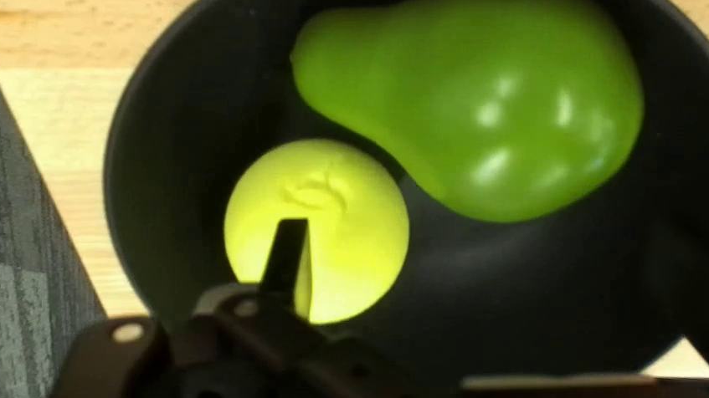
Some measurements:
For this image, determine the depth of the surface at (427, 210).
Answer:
225 mm
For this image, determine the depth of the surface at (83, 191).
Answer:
243 mm
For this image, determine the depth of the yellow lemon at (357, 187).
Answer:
189 mm
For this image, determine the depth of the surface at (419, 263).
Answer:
234 mm
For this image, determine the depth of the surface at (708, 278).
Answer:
131 mm
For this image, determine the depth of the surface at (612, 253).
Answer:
201 mm
